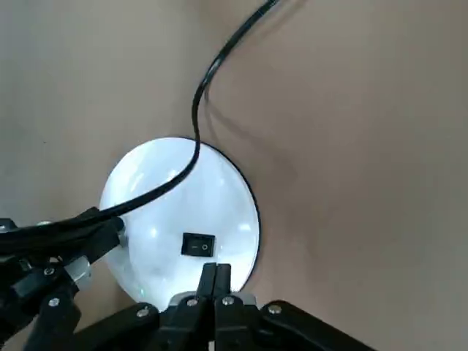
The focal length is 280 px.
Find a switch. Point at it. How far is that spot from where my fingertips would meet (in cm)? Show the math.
Where the fingertips would meet: pixel (219, 275), depth ≈ 15.6 cm
Switch: pixel (197, 244), depth ≈ 20.3 cm
Forward = object depth − fingertip depth = 20.3 − 15.6 = 4.7 cm
Right of the fingertips ≈ -1.8 cm
Down from the fingertips ≈ -0.6 cm
Total distance = √(forward² + right² + down²) = √(4.7² + (-1.8)² + (-0.6)²) = 5.1 cm
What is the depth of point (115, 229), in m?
0.211
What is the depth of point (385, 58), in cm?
17.6
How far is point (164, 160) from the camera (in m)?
0.217
